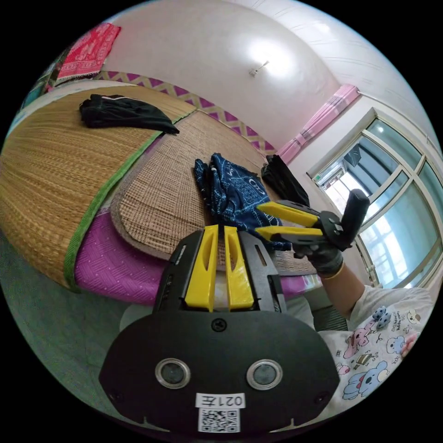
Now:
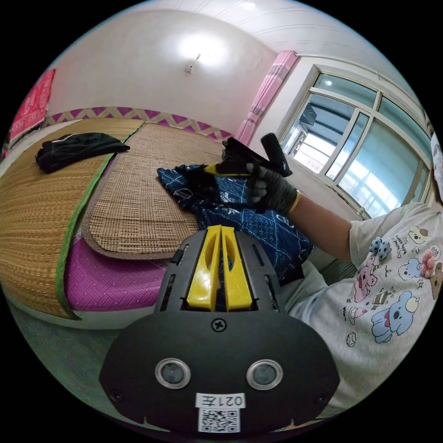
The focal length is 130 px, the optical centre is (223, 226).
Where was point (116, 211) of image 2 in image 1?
[151, 198]
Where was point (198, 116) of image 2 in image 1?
[249, 120]
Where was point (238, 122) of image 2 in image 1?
[285, 139]
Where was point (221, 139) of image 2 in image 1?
[263, 150]
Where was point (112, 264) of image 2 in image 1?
[134, 254]
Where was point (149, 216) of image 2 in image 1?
[183, 214]
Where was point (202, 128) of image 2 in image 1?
[249, 134]
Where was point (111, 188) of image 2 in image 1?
[152, 170]
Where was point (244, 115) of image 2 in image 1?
[292, 135]
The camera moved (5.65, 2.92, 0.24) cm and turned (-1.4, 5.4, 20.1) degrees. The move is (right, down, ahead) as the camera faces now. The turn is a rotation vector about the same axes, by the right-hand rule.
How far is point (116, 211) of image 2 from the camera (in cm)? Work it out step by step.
Match in image 1: (151, 198)
Lens distortion: too large to triangulate
Depth ≈ 24.7 cm
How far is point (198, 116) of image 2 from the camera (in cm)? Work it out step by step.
Match in image 1: (249, 120)
Lens distortion: too large to triangulate
Depth ≈ 179.1 cm
